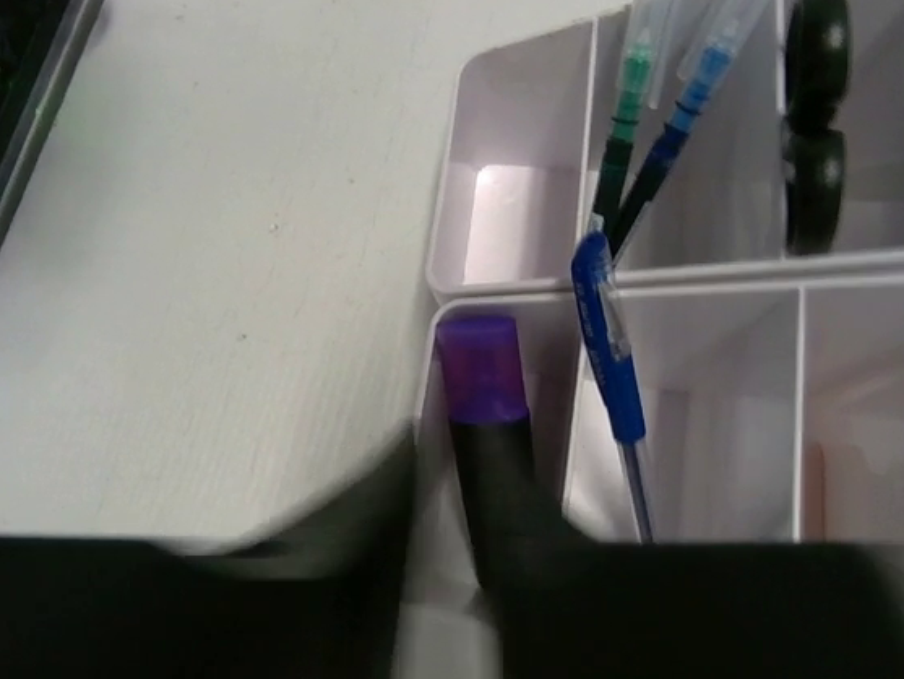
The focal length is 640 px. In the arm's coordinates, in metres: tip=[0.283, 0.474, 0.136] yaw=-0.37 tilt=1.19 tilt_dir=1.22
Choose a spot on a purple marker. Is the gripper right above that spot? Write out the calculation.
Purple marker: pixel (490, 403)
Where the gripper would land: (477, 489)
Offset right in the picture ~ 0.008 m
Offset up in the picture ~ 0.017 m
Picture right, in the arm's axes = (cos(yaw), sin(yaw)) = (cos(-0.37), sin(-0.37)) = (0.932, -0.362)
Picture up, in the arm's axes = (-sin(yaw), cos(yaw)) = (0.362, 0.932)
Move = offset right * picture right + offset up * picture up = 0.008 * (0.932, -0.362) + 0.017 * (0.362, 0.932) = (0.014, 0.013) m
Goal = tip + move = (0.283, 0.474) + (0.014, 0.013) = (0.297, 0.487) m
Distance to move = sqrt(0.014**2 + 0.013**2) = 0.019 m
Lined up (within 0.02 m)? 0.019 < 0.02, so yes
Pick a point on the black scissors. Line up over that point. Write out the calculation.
Black scissors: pixel (815, 95)
Where the gripper would land: (477, 489)
Offset right in the picture ~ 0.083 m
Offset up in the picture ~ 0.070 m
Picture right, in the arm's axes = (cos(yaw), sin(yaw)) = (cos(-0.37), sin(-0.37)) = (0.932, -0.362)
Picture up, in the arm's axes = (-sin(yaw), cos(yaw)) = (0.362, 0.932)
Move = offset right * picture right + offset up * picture up = 0.083 * (0.932, -0.362) + 0.070 * (0.362, 0.932) = (0.103, 0.035) m
Goal = tip + move = (0.283, 0.474) + (0.103, 0.035) = (0.386, 0.509) m
Distance to move = sqrt(0.103**2 + 0.035**2) = 0.109 m
Lined up before the move (within 0.02 m)? 0.109 >= 0.02, so no
